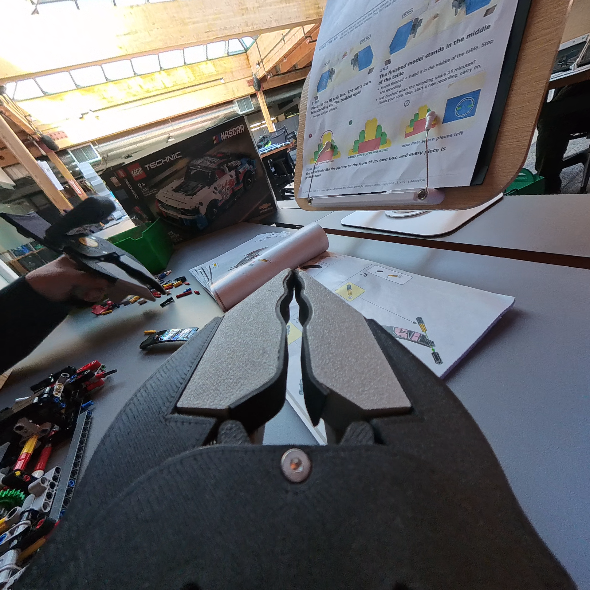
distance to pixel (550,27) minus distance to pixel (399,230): -181 mm
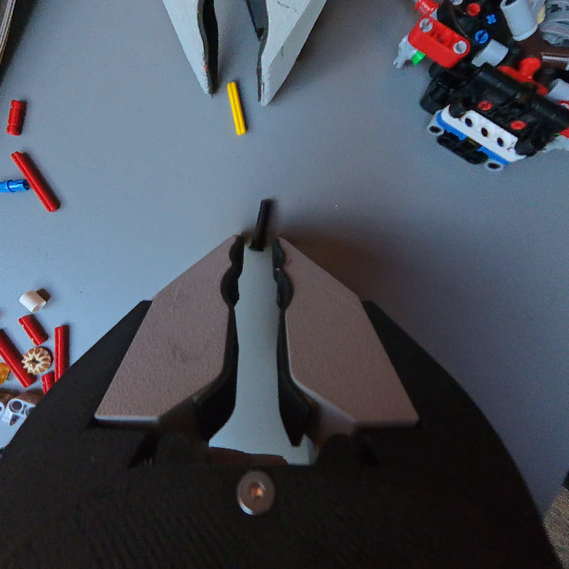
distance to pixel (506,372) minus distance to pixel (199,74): 41 mm
